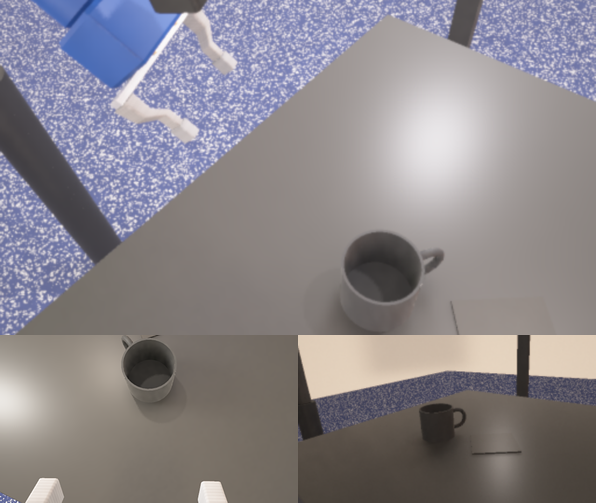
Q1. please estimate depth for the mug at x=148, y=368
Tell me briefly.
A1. Seen from the camera, the mug at x=148, y=368 lies at a depth of 40.5 centimeters.

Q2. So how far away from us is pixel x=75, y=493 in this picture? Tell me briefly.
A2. The distance from the camera to pixel x=75, y=493 is 37.4 centimeters.

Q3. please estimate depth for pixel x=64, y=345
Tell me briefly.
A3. Along the camera's viewing axis, pixel x=64, y=345 is 42.1 centimeters out.

